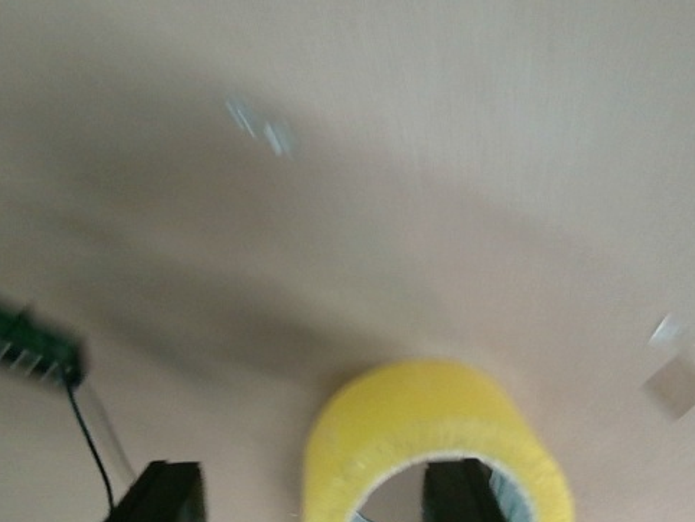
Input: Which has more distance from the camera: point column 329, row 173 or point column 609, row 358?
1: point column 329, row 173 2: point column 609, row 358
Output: 2
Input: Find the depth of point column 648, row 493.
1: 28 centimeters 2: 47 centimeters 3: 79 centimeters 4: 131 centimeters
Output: 1
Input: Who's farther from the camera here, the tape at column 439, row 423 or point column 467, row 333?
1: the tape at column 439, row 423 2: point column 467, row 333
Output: 2
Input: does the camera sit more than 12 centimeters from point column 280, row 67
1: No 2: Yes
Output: 2
